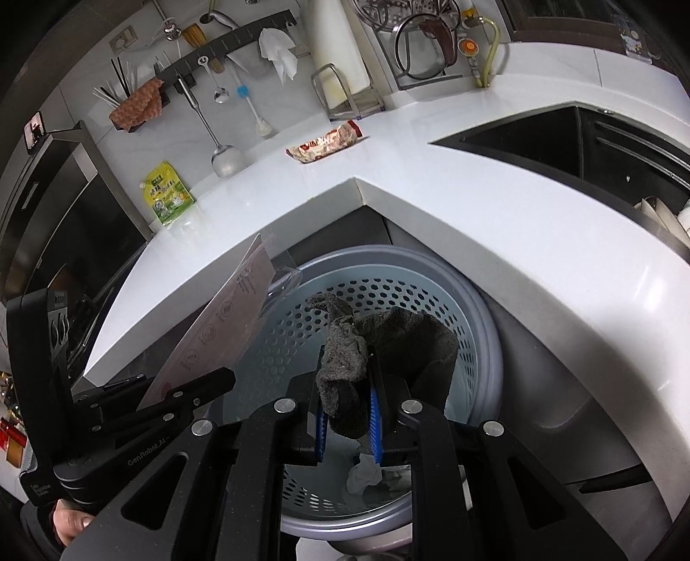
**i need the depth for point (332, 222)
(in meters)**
around 0.283 m

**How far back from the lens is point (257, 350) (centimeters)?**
around 29.5 cm

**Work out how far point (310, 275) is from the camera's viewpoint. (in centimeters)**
around 29.8 cm

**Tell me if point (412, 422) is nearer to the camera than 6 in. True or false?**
true

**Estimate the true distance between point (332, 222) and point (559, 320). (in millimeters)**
around 240 mm

